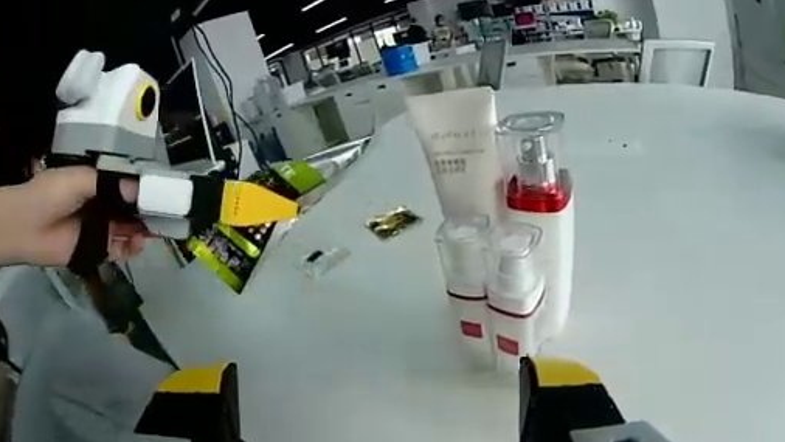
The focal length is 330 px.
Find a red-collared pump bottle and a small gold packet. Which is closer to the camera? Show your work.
Red-collared pump bottle: at (539, 189), depth ≈ 16.7 cm
Small gold packet: at (390, 224), depth ≈ 45.5 cm
Comparison: 16.7 < 45.5
Closer to the camera: red-collared pump bottle
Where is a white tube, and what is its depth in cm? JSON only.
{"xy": [452, 120], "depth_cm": 19.0}
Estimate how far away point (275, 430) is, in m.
0.218
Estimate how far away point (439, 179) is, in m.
0.215
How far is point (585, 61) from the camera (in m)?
3.028
